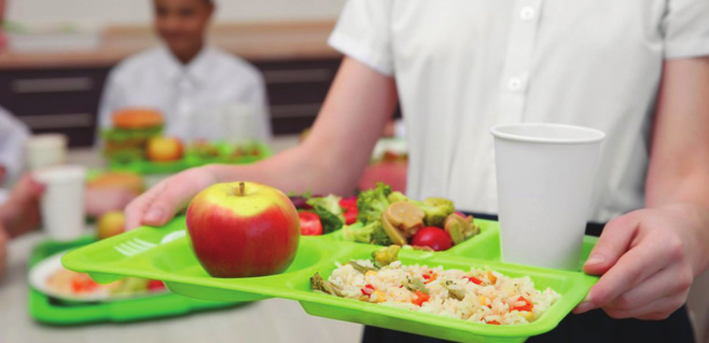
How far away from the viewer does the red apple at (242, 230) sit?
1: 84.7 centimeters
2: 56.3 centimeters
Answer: 1: 84.7 centimeters
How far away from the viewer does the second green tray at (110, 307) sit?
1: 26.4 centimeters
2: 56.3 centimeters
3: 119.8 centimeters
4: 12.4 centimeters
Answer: 3: 119.8 centimeters
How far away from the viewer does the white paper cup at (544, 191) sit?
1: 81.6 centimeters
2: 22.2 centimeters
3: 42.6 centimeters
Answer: 1: 81.6 centimeters
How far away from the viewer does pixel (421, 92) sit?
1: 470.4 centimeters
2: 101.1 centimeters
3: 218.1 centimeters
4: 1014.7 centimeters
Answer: 2: 101.1 centimeters
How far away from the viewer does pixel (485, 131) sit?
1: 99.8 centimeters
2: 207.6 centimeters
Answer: 1: 99.8 centimeters
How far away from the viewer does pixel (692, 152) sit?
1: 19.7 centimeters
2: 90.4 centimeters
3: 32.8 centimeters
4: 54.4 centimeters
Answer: 2: 90.4 centimeters
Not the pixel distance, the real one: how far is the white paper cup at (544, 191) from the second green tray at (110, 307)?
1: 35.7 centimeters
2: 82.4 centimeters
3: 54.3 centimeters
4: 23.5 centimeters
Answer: 3: 54.3 centimeters
